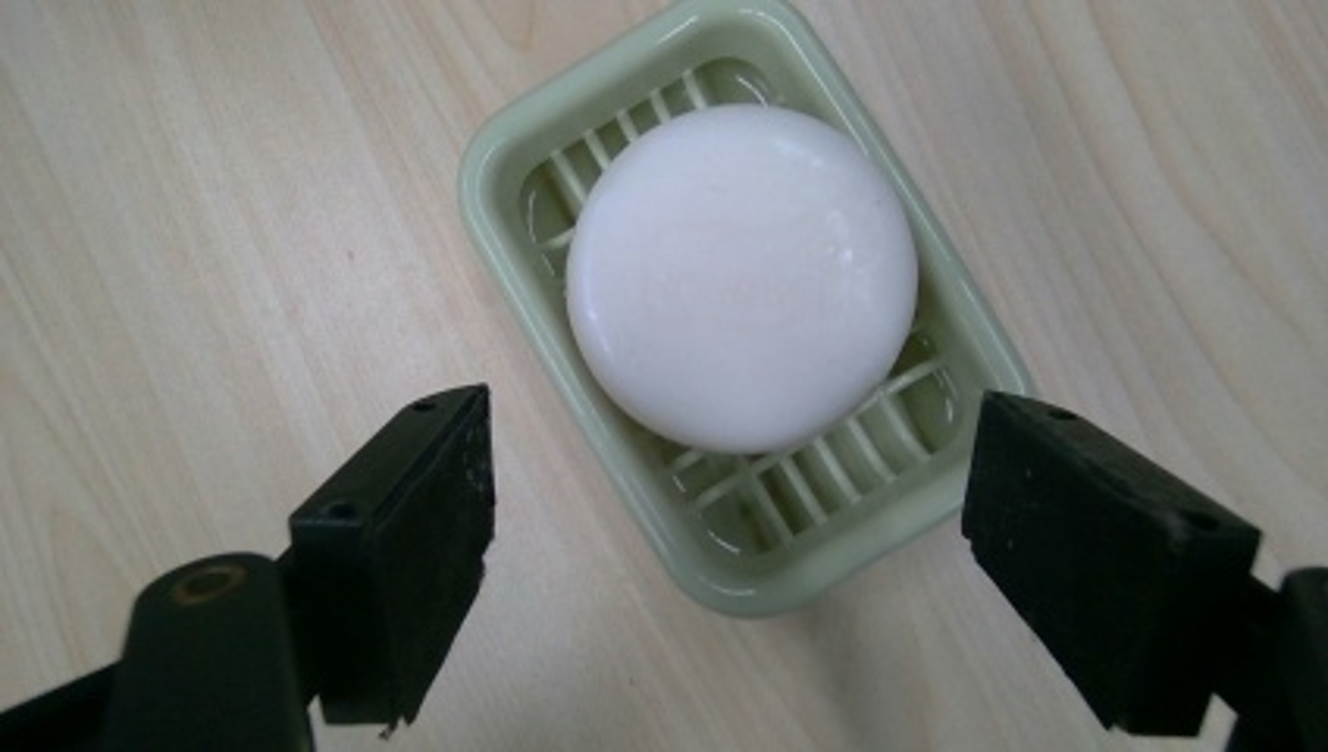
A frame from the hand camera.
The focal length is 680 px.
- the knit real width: Not in view.
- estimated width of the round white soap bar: 6.2 centimeters.
